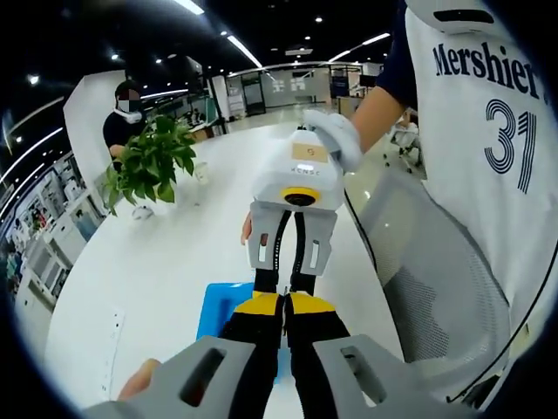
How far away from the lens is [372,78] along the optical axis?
3238 millimetres

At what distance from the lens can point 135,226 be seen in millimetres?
564

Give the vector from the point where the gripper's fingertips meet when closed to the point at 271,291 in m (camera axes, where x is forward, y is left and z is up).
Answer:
(0.042, 0.012, -0.017)

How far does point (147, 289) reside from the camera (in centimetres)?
33.4

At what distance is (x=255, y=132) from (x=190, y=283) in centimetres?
134.2

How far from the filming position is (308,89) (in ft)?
16.26

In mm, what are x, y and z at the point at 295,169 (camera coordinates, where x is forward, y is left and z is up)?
(117, -9, 26)

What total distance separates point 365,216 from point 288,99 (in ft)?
19.70

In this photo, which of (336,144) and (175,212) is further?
(175,212)

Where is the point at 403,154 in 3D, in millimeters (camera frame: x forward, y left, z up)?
(2094, -1726, 795)

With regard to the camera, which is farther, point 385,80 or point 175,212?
point 175,212

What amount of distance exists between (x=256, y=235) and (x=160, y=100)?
22.623ft

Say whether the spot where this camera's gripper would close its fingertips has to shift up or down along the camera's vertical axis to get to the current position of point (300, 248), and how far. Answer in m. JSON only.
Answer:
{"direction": "up", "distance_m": 0.022}

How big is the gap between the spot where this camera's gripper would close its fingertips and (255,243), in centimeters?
6.7

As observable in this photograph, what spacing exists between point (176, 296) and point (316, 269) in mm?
333

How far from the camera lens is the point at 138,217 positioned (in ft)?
1.98

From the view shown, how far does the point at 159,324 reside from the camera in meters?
0.26

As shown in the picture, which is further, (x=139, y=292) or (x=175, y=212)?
(x=175, y=212)

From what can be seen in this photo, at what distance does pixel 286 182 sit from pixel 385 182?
32.3cm

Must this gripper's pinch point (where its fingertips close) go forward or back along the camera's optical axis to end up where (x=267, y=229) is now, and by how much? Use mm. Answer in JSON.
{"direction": "forward", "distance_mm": 56}

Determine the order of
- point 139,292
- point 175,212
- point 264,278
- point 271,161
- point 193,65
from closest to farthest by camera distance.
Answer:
point 271,161 < point 264,278 < point 139,292 < point 175,212 < point 193,65

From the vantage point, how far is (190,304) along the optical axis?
0.31m

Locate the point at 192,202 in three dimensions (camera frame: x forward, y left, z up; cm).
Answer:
(63.0, 33.3, 2.7)

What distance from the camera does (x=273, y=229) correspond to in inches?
6.77

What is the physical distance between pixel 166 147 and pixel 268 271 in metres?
0.51

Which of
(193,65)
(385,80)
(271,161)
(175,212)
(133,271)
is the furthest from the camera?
(193,65)

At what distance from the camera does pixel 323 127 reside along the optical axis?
0.432 ft
